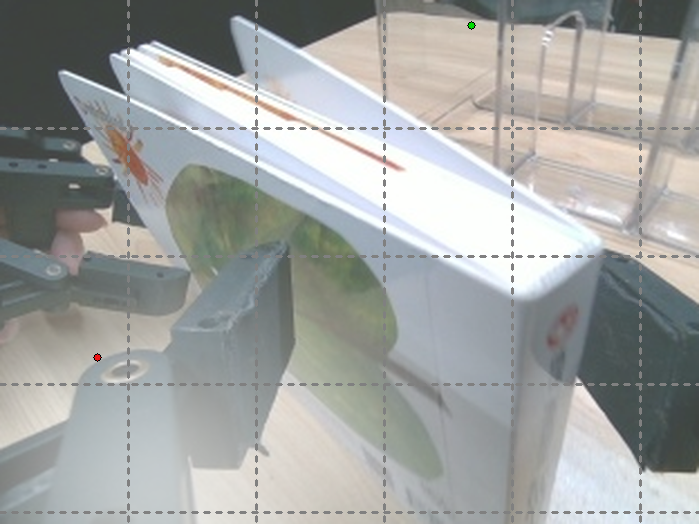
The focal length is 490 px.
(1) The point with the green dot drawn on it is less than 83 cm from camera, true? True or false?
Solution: True
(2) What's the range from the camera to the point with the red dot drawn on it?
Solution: 24.1 cm
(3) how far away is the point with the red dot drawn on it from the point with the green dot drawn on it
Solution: 30.9 cm
